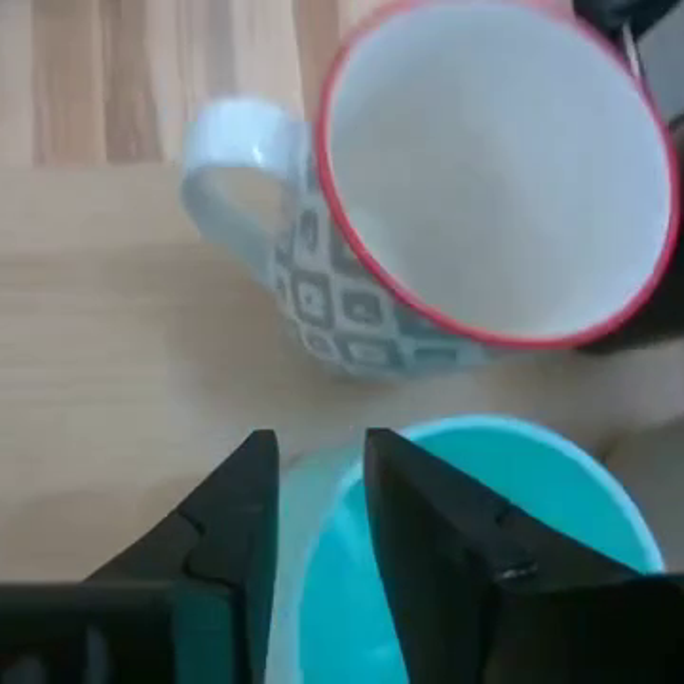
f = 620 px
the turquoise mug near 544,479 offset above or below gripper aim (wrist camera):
Down 25 millimeters.
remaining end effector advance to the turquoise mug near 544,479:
29 millimeters.
